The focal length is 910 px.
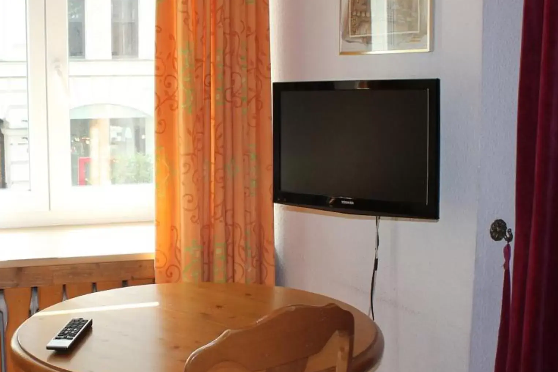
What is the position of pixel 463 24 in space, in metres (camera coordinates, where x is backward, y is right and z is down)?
(-2.48, 0.49, -0.43)

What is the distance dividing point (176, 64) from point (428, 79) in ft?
3.55

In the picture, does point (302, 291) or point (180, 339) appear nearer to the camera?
point (180, 339)

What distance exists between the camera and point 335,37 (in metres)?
3.06

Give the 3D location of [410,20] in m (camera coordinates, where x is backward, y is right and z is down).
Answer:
(-2.66, 0.37, -0.47)

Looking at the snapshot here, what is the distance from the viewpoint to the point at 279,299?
2.64 meters

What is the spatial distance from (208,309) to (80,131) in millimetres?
1402

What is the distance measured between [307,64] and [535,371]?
4.67ft

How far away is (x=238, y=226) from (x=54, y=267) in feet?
2.24

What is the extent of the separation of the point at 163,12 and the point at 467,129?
124 cm

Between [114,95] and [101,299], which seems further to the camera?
[114,95]

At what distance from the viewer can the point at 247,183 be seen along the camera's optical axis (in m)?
3.34

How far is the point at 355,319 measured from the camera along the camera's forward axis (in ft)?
8.00

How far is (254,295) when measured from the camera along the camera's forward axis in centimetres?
269

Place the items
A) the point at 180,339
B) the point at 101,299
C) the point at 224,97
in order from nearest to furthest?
1. the point at 180,339
2. the point at 101,299
3. the point at 224,97

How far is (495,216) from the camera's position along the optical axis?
8.15 feet

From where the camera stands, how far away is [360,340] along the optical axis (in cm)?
220

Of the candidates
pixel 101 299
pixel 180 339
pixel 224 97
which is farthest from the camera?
pixel 224 97

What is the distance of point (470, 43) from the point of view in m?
2.46

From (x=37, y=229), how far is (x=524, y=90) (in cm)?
208

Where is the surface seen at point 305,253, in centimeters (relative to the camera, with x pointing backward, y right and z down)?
(-333, 9, 25)

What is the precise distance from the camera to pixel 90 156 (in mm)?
3680

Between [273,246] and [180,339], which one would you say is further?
[273,246]
